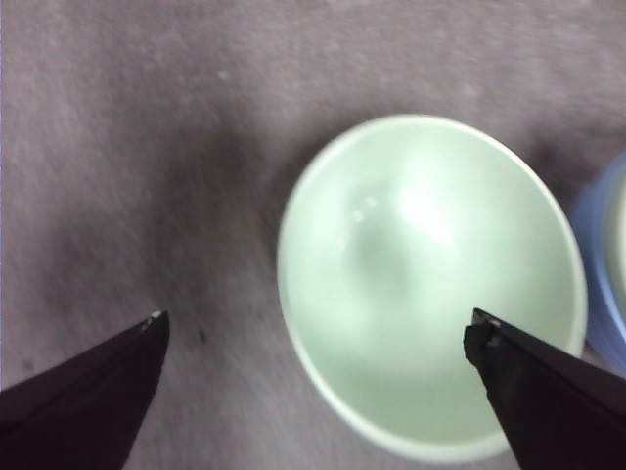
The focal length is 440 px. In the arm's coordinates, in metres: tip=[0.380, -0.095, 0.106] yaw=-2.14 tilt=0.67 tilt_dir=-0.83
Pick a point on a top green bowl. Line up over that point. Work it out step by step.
Top green bowl: at (418, 222)
Spot straight below the gripper: (299, 334)
Gap right in the picture ~ 0.073 m
Gap up in the picture ~ 0.064 m
Picture right, in the arm's axes = (cos(yaw), sin(yaw)) = (cos(-2.14), sin(-2.14)) = (-0.539, -0.842)
Picture up, in the arm's axes = (-sin(yaw), cos(yaw)) = (0.842, -0.539)
Move = gap right * picture right + gap up * picture up = 0.073 * (-0.539, -0.842) + 0.064 * (0.842, -0.539) = (0.015, -0.096) m
New position = tip + move = (0.380, -0.095) + (0.015, -0.096) = (0.395, -0.191) m
Distance to move = sqrt(0.015**2 + (-0.096)**2) = 0.097 m
Lined up to begin with (within 0.02 m)? 0.097 >= 0.02, so no
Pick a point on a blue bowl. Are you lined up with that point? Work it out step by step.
Blue bowl: at (590, 215)
Spot straight below the gripper: (299, 334)
Gap right in the picture ~ 0.148 m
Gap up in the picture ~ 0.060 m
Picture right, in the arm's axes = (cos(yaw), sin(yaw)) = (cos(-2.14), sin(-2.14)) = (-0.539, -0.842)
Picture up, in the arm's axes = (-sin(yaw), cos(yaw)) = (0.842, -0.539)
Move = gap right * picture right + gap up * picture up = 0.148 * (-0.539, -0.842) + 0.060 * (0.842, -0.539) = (-0.029, -0.157) m
New position = tip + move = (0.380, -0.095) + (-0.029, -0.157) = (0.351, -0.252) m
Distance to move = sqrt((-0.029)**2 + (-0.157)**2) = 0.160 m
Lined up (within 0.02 m)? 0.160 >= 0.02, so no
